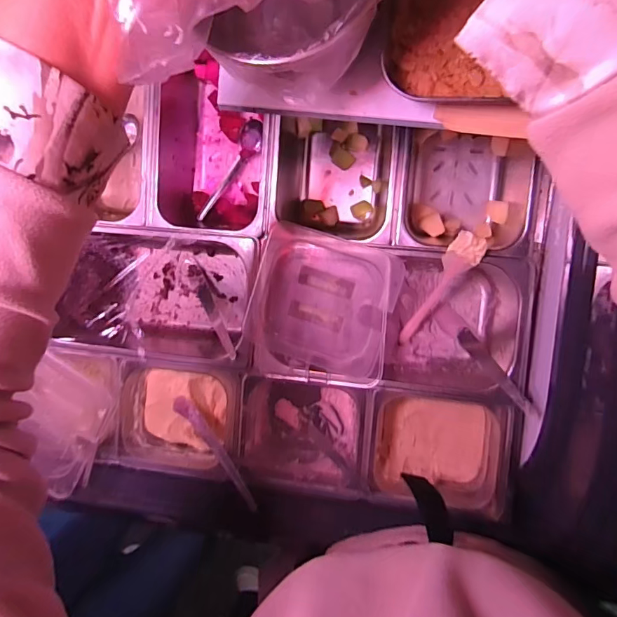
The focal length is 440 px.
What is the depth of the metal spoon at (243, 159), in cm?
64.7
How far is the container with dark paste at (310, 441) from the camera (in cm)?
63.5
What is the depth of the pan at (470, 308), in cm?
59.7
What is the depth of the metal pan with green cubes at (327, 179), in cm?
60.7
